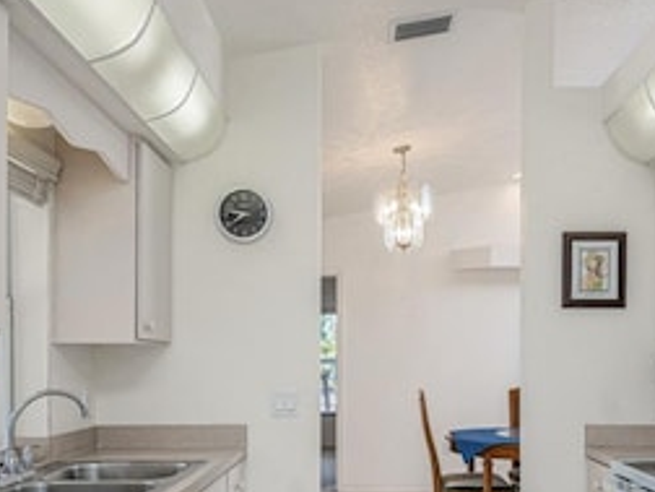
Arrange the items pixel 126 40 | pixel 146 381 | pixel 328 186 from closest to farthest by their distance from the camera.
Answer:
pixel 126 40
pixel 146 381
pixel 328 186

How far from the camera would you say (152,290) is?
2.98m

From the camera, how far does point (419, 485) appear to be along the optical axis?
704cm

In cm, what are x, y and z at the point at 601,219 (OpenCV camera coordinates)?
(120, -10, 327)

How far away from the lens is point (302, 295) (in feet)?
10.8

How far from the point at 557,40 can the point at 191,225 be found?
177cm

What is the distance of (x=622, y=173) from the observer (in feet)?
10.8

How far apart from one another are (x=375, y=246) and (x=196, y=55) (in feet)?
15.8

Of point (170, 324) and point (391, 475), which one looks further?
point (391, 475)

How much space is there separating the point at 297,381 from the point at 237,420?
0.31 m

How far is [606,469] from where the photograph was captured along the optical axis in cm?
278

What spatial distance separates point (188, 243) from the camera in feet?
11.1

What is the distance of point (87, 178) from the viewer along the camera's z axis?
2924mm

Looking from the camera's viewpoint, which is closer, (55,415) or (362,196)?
(55,415)

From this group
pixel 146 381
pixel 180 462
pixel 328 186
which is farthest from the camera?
pixel 328 186

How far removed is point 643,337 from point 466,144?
9.56 feet

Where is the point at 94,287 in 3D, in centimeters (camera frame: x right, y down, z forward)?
(-84, 17, 284)

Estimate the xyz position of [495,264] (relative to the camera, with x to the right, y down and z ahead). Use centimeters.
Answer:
(157, 19, 700)

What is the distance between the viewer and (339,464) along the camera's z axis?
7146 mm

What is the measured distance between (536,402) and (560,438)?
0.19m

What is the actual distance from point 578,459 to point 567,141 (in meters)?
1.37

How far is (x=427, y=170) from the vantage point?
647 cm

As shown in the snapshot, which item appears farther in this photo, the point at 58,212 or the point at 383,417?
the point at 383,417
